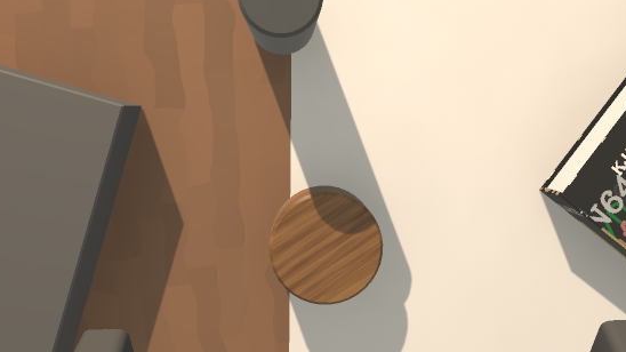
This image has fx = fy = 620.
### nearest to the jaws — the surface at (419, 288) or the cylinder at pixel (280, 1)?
The cylinder at pixel (280, 1)

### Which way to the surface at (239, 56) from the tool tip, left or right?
Left

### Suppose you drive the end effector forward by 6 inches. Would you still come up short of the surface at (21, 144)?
No

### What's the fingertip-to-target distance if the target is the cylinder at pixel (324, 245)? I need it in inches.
4.5 inches

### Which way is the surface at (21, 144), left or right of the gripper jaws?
Left

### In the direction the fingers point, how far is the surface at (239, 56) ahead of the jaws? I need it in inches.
6.1 inches

